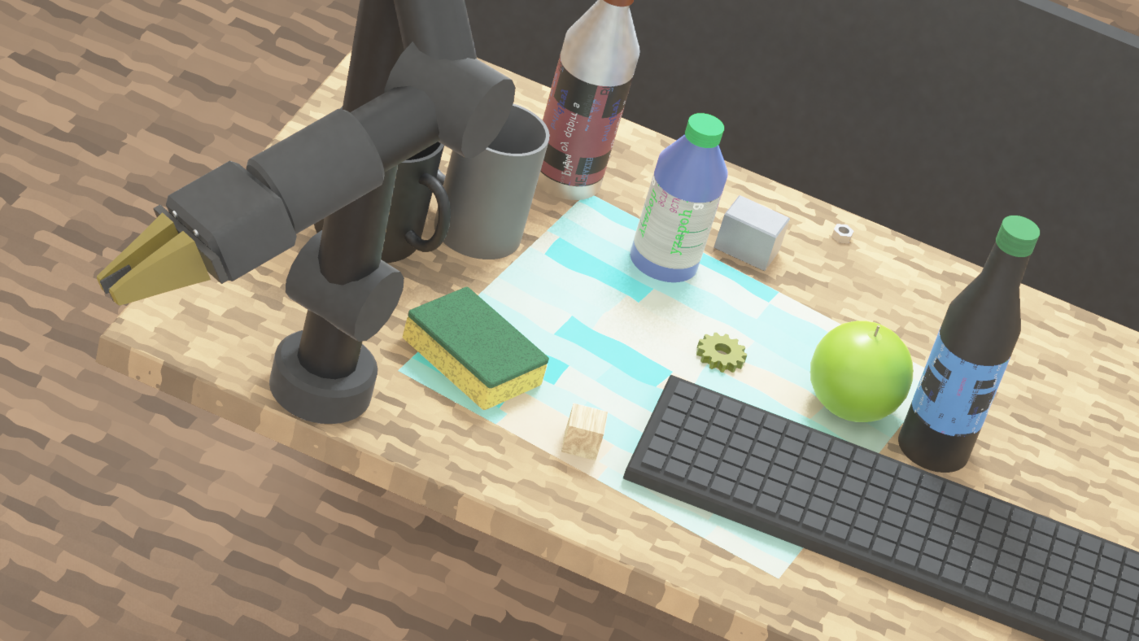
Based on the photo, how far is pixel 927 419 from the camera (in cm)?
255.9

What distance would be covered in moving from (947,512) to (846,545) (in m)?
0.102

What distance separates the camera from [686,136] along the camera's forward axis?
263.0 cm

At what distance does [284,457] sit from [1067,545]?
3.818ft

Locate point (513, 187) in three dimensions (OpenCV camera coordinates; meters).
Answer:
(-0.046, -0.109, 2.619)

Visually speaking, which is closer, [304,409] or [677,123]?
[304,409]

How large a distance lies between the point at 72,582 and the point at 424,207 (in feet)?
2.659

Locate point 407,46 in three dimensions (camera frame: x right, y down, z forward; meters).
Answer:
(-0.110, -0.185, 2.162)

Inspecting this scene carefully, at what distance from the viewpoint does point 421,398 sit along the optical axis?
2509mm

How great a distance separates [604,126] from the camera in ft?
8.888

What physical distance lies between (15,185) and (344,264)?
1418 mm

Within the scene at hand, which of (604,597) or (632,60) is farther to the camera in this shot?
(604,597)

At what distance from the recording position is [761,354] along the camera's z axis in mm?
2648

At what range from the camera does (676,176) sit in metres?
2.634

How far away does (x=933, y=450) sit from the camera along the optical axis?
8.431ft

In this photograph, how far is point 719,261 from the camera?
2734 mm

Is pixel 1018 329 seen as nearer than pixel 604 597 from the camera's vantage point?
Yes
